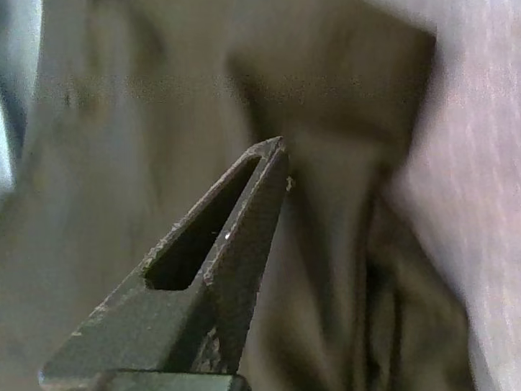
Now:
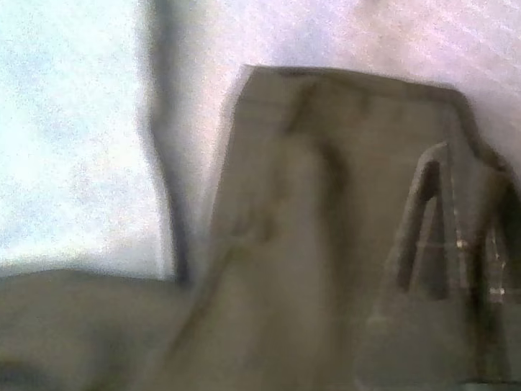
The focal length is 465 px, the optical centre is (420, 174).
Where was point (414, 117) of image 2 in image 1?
out of view
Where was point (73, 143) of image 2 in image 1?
out of view
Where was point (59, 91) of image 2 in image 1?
out of view
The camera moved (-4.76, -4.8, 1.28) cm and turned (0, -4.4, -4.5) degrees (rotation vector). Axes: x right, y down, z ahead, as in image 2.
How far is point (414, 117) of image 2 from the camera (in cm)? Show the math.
In image 1: out of view, so can't triangulate
Estimated depth ≈ 14.7 cm
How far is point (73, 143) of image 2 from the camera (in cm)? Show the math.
In image 1: out of view, so can't triangulate
Estimated depth ≈ 22.4 cm
